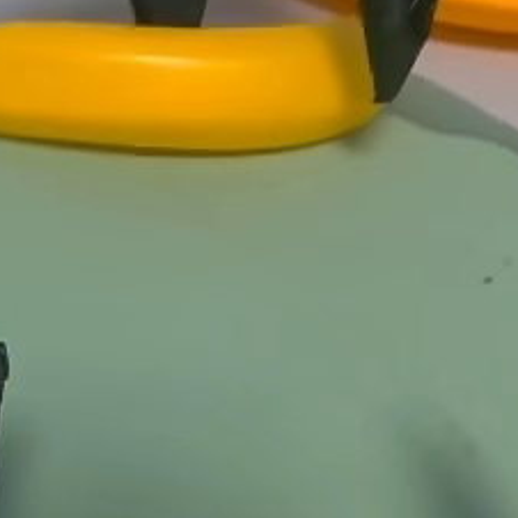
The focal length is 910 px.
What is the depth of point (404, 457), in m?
0.175
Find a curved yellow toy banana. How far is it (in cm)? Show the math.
Position in the image: (166, 90)
Edges: (134, 26), (135, 148)
Apparent size = sqrt((135 - 134)**2 + (148 - 26)**2) = 122 px
Physical size ~ 3.4 cm
Depth = focal length * physical size / apparent size = 910 * 3.4 / 122 = 25.4 cm
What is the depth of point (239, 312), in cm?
20.8
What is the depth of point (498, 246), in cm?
23.6
